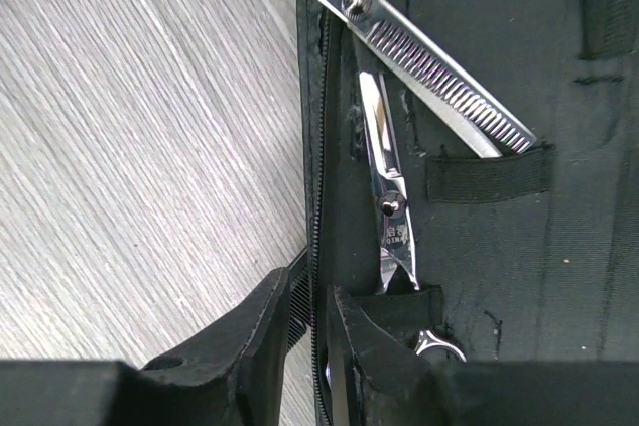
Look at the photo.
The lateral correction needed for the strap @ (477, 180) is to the right.
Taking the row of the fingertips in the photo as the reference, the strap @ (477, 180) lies above it.
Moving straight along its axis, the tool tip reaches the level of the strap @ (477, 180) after 29mm.
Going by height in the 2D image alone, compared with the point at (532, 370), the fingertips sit higher.
